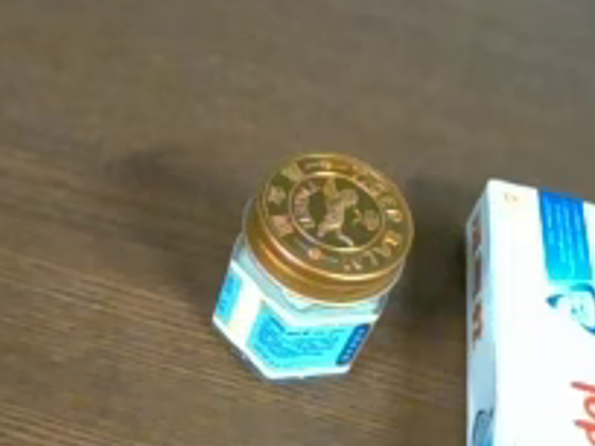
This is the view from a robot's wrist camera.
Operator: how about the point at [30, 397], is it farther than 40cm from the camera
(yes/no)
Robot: No
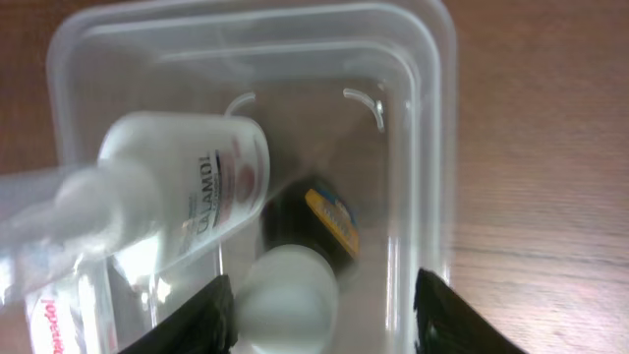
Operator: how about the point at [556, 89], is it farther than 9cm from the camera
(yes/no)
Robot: Yes
